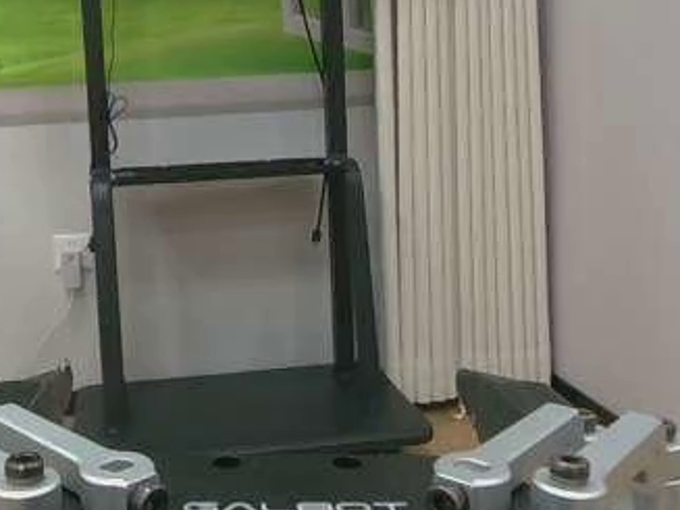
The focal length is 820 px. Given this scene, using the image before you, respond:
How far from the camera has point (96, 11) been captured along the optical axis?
5.323ft

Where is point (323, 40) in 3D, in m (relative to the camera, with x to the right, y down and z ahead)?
(-0.039, -0.472, 1.776)

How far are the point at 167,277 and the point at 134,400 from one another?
30.3 cm

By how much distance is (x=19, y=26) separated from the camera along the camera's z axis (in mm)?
1719

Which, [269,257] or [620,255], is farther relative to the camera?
[269,257]

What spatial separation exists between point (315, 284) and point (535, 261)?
0.506 metres

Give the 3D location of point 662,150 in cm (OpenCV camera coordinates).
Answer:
(57.2, -19.0, 154.2)

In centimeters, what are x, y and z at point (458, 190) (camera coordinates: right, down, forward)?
(25.7, -14.6, 186.3)

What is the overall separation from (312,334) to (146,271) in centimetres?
43.1

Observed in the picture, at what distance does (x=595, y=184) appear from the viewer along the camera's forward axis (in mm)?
1755

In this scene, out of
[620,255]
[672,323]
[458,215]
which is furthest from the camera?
[458,215]

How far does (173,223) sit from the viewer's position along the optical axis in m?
1.881

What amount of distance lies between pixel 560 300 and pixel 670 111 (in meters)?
0.570

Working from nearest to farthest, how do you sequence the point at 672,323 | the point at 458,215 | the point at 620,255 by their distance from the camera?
the point at 672,323, the point at 620,255, the point at 458,215

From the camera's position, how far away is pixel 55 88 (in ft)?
5.784

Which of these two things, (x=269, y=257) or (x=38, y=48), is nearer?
(x=38, y=48)

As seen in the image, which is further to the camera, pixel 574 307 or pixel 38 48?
pixel 574 307

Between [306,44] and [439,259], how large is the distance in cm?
57.6

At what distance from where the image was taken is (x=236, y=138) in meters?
1.877

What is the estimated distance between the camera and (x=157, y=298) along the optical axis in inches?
75.01

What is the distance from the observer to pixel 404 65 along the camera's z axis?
5.841 ft

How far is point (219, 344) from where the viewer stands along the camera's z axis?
1960 mm

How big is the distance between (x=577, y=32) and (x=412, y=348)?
2.518 ft
